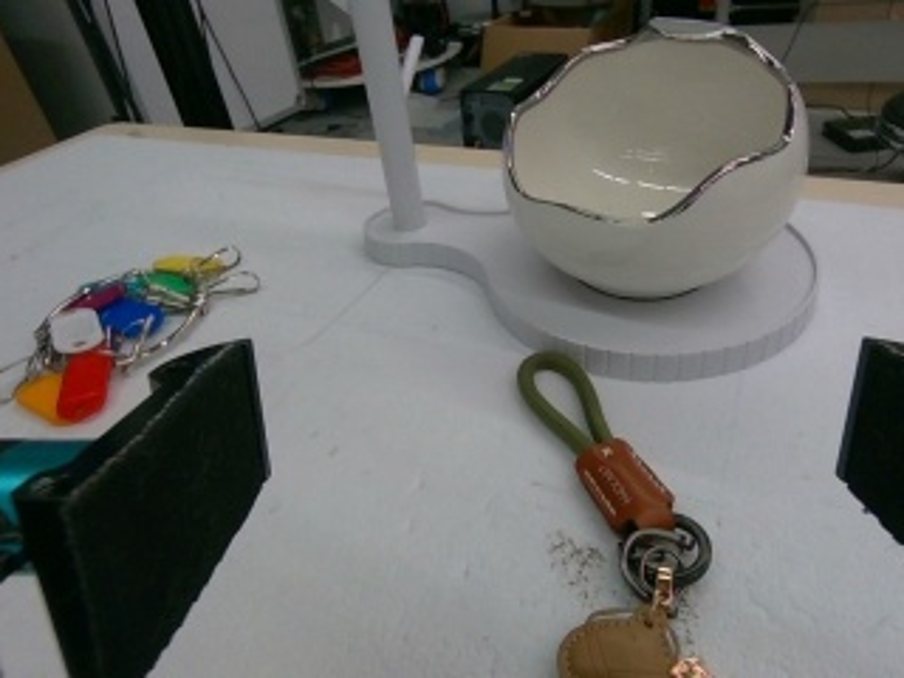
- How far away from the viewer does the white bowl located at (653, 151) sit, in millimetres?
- Approximately 322 mm.
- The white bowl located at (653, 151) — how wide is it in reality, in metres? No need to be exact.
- About 0.12 m across.
